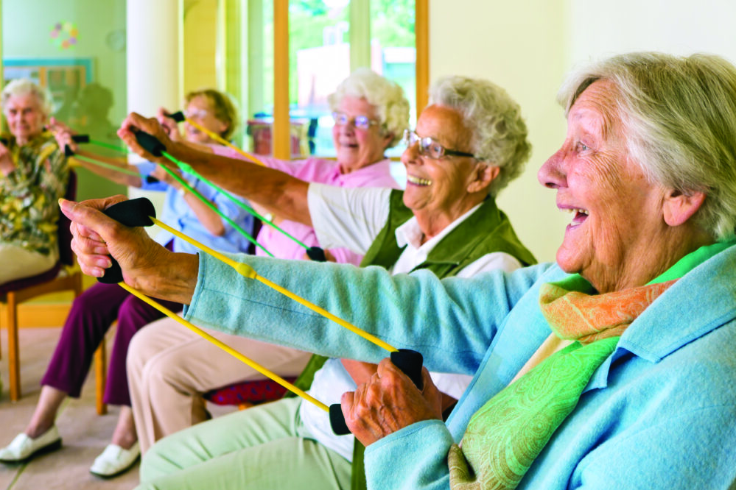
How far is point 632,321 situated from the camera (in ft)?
2.95

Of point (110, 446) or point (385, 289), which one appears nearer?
point (385, 289)

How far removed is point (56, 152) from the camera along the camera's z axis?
3.51 m

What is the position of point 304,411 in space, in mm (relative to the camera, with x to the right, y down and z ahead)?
(-139, 367, 1593)

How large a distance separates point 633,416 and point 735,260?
0.78 ft

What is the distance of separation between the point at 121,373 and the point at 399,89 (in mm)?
1468

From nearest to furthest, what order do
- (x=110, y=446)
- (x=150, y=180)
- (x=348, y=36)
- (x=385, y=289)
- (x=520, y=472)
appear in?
(x=520, y=472) < (x=385, y=289) < (x=110, y=446) < (x=150, y=180) < (x=348, y=36)

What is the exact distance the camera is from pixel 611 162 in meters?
1.01

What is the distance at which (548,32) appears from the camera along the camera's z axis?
144 inches

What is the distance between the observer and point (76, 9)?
452 centimetres

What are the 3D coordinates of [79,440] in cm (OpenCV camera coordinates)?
(-115, 78, 287)

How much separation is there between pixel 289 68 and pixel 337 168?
5.17ft

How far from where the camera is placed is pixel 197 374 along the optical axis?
6.87 ft

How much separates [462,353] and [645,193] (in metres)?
0.47

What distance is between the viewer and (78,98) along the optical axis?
4.61 metres

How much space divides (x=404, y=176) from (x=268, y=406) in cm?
247

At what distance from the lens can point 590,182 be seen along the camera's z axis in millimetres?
1023

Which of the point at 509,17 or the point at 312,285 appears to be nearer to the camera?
the point at 312,285

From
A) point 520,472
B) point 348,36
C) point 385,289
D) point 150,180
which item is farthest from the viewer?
point 348,36

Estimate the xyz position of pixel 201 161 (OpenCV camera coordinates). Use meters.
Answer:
(-0.48, -0.24, 2.09)

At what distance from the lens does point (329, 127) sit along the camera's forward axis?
4285 mm

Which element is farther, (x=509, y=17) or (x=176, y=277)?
(x=509, y=17)

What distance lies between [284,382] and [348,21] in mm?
3452
